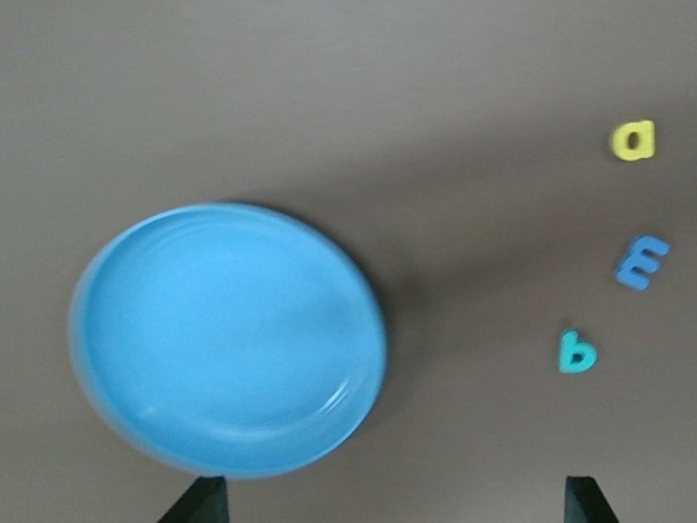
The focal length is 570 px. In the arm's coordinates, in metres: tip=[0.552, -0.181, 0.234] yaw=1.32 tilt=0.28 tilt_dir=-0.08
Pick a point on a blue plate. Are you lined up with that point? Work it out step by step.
Blue plate: at (228, 340)
Going straight down, the gripper lands at: (400, 243)
Error right in the image ≈ -0.120 m
Error up in the image ≈ -0.062 m
Image right, in the arm's axes = (cos(yaw), sin(yaw)) = (cos(1.32), sin(1.32)) = (0.248, 0.969)
Image up, in the arm's axes = (-sin(yaw), cos(yaw)) = (-0.969, 0.248)
Move = error right * image right + error up * image up = -0.120 * (0.248, 0.969) + (-0.062) * (-0.969, 0.248) = (0.030, -0.132) m
Target = tip + move = (0.552, -0.181) + (0.030, -0.132) = (0.582, -0.313) m
Length of the move = sqrt(0.030^2 + (-0.132)^2) = 0.135 m
Lined up (within 0.02 m)? 0.135 >= 0.02, so no
